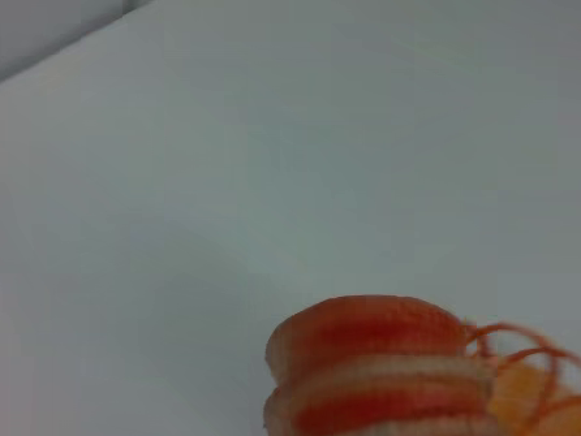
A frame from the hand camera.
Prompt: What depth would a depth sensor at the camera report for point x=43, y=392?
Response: 32.3 cm

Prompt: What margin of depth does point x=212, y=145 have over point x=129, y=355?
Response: 9.8 cm

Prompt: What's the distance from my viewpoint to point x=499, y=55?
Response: 55.9 cm

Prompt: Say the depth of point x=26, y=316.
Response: 34.4 cm

